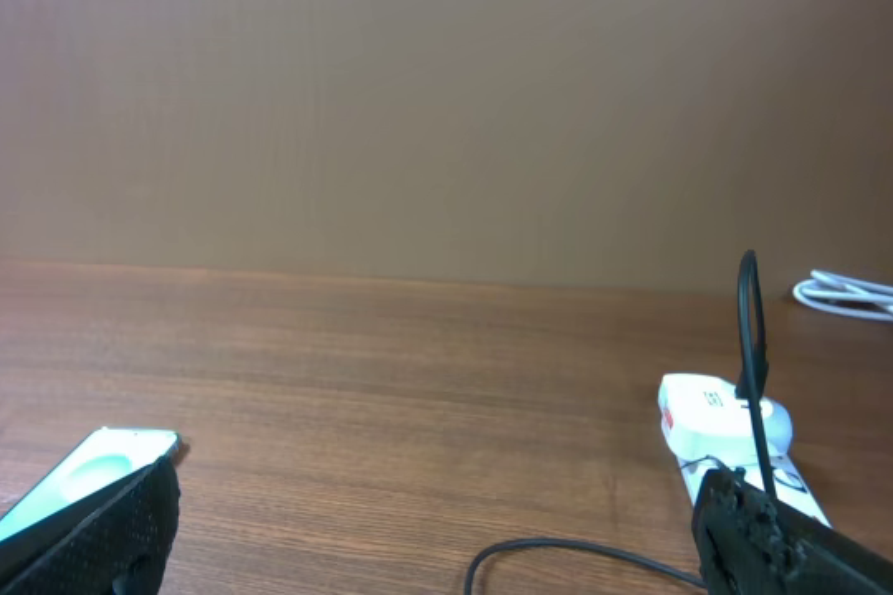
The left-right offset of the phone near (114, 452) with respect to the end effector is 22.5 centimetres left.
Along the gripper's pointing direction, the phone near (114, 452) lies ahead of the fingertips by 21.7 centimetres.
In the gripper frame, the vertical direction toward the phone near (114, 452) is down.
